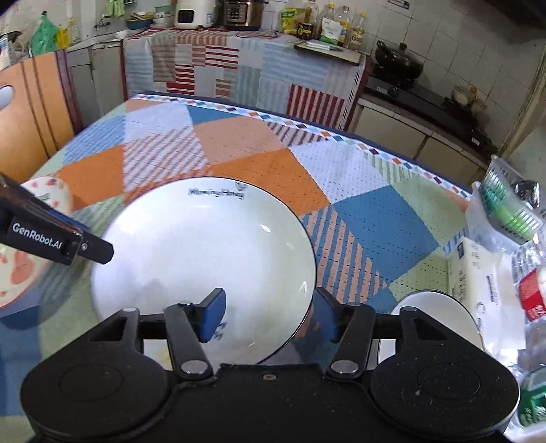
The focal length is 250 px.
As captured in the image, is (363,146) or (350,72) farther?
(350,72)

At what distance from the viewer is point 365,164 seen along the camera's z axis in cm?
36.8

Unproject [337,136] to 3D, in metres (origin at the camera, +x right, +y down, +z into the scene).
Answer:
(0.121, -0.177, 0.411)

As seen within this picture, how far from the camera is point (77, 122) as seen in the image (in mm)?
451

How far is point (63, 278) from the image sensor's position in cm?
20.5

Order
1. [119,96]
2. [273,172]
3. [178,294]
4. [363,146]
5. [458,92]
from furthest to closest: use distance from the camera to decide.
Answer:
[119,96], [458,92], [363,146], [273,172], [178,294]

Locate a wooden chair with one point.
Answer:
[34, 112]

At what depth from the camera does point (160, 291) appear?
0.201 meters

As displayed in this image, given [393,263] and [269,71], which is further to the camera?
[269,71]

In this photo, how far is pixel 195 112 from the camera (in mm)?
413

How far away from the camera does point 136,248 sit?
0.700 ft

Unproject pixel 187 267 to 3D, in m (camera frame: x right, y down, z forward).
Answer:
(-0.072, 0.027, 0.218)

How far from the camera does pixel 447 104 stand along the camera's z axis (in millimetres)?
919

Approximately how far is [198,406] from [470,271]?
0.280 m

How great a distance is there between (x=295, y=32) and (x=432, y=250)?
53.08 inches

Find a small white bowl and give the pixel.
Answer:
[440, 317]

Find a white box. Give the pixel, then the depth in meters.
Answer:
(478,276), 0.199 meters

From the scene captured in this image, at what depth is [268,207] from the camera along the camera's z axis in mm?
246

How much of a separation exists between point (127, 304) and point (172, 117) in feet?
1.163

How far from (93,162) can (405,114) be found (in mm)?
1135
